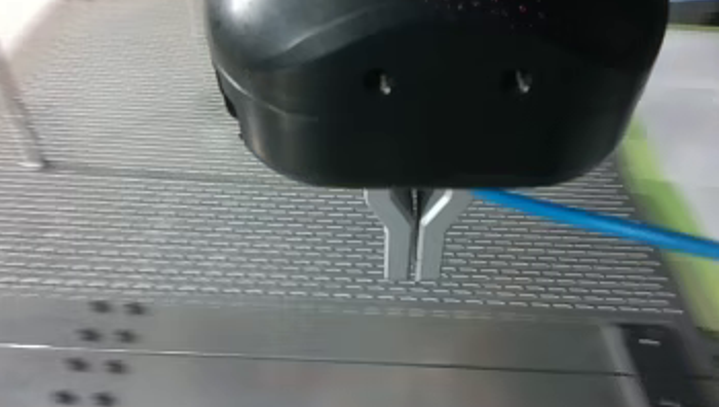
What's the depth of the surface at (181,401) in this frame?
47.4 cm
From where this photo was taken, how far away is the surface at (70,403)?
47.0 cm
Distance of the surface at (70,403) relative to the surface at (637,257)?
52.3 cm
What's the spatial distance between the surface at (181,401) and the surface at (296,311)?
12.2 cm
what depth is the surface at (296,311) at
54.6 cm
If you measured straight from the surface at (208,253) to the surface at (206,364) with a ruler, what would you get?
12.9 cm
